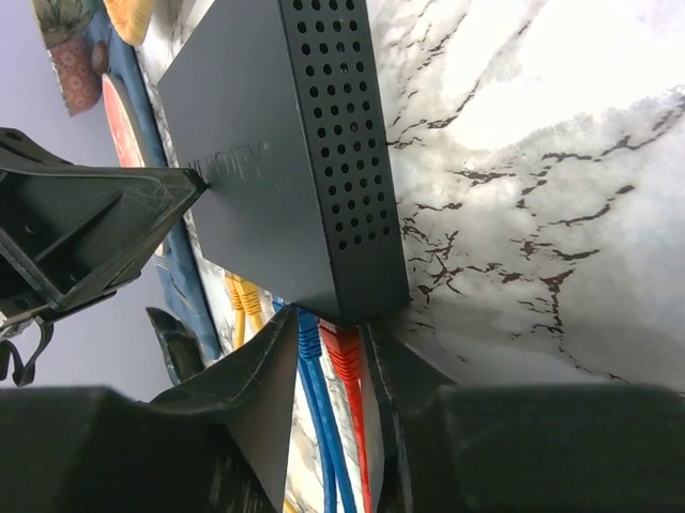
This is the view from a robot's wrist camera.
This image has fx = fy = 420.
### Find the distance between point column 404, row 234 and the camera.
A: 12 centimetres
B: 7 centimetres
A

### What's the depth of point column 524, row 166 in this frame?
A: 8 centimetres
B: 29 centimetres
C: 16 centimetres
A

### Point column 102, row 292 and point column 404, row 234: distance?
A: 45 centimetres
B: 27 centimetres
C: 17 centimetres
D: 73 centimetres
C

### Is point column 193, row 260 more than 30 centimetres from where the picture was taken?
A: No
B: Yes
B

